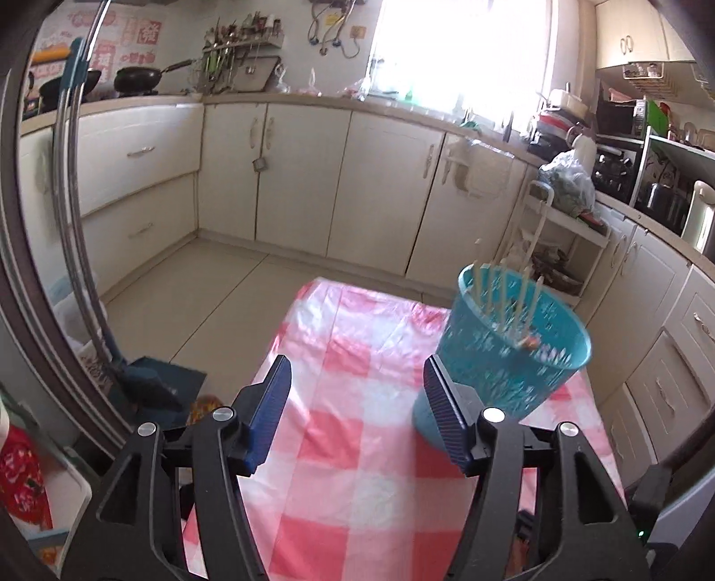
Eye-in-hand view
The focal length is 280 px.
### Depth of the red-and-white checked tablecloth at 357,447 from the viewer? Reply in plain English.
Estimated at 22.9 cm.

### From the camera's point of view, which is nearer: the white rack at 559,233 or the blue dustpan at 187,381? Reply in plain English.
The blue dustpan.

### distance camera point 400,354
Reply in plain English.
Approximately 34.6 cm.

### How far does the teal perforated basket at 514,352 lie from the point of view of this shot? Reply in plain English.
Its depth is about 15.1 cm.

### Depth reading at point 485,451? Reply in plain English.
Estimated at 6.1 cm.

